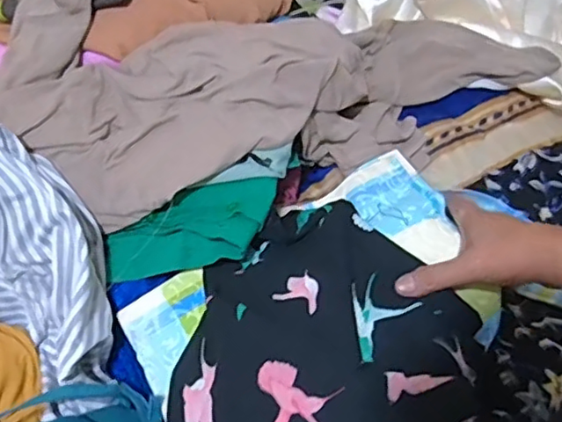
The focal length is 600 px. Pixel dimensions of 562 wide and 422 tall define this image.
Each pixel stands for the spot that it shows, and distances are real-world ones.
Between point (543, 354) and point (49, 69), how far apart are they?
51.0cm

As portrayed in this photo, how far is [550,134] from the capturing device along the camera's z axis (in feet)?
2.215

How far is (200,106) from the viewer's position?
551 millimetres

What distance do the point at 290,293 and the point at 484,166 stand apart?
287mm

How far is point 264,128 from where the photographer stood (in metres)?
0.537

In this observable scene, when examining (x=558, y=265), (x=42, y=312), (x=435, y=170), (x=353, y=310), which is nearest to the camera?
(x=558, y=265)

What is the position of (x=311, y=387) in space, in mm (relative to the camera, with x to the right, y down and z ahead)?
(23, 129, 434)

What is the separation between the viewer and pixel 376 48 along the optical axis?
703 mm

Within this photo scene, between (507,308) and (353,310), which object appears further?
(507,308)

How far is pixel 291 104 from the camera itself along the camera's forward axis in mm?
542

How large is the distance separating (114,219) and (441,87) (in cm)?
37.9

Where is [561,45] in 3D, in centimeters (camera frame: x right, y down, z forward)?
(32.3, -19.0, 70.1)

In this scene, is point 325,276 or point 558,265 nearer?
point 558,265

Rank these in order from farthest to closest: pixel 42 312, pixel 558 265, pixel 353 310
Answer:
pixel 42 312 > pixel 353 310 > pixel 558 265

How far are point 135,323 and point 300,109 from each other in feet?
0.796

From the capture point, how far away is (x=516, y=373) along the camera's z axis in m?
0.484

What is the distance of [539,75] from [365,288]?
337 millimetres

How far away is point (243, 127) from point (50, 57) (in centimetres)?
19.3

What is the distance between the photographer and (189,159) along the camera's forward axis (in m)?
0.548

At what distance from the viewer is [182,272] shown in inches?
21.88

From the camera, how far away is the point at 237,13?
0.624 m

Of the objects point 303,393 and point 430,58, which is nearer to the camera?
point 303,393

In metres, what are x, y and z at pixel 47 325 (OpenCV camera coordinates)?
(-0.202, 0.100, 0.522)
